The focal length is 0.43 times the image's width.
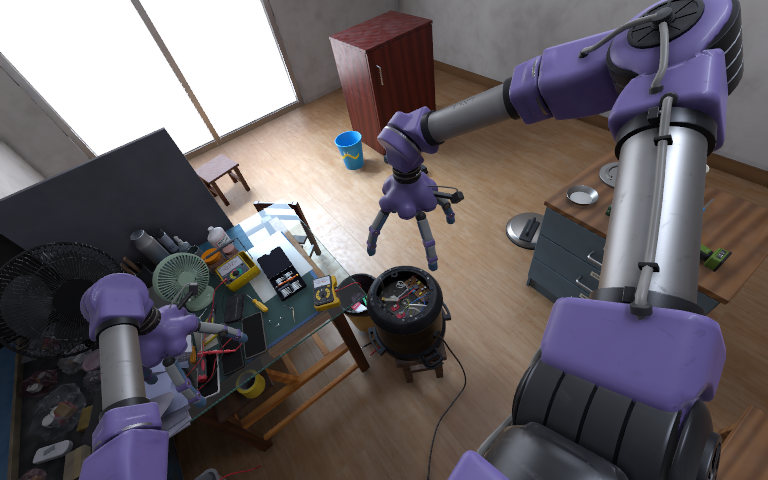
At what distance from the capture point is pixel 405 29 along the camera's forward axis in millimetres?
2297

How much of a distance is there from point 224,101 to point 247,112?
0.761 feet

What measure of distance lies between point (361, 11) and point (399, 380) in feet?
11.456

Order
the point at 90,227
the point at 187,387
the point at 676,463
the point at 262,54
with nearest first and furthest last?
the point at 676,463, the point at 187,387, the point at 90,227, the point at 262,54

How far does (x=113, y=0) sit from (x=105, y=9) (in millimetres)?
85

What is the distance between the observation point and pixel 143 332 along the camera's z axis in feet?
2.177

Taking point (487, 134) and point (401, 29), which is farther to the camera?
point (487, 134)

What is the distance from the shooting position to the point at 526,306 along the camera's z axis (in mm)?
1746

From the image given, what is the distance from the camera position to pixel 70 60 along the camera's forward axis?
8.079 ft

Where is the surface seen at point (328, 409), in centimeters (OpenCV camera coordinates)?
(-25.4, 77.7, 156.9)

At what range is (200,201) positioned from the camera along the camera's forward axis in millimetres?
1399

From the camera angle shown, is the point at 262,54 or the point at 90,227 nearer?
the point at 90,227

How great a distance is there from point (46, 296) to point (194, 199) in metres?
0.545

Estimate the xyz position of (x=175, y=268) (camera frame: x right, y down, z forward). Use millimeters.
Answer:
(-687, 94, 1128)

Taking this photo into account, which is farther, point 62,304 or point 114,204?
point 114,204

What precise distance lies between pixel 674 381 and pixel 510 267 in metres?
1.783

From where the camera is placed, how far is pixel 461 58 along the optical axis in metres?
3.334

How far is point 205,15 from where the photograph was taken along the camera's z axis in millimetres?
2779

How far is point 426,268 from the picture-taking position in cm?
199.7

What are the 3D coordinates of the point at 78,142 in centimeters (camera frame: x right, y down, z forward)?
(-240.9, -76.9, 269.9)

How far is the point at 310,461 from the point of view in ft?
4.735

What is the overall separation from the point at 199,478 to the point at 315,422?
477mm

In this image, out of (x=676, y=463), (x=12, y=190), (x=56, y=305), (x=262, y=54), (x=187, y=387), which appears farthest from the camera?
(x=262, y=54)
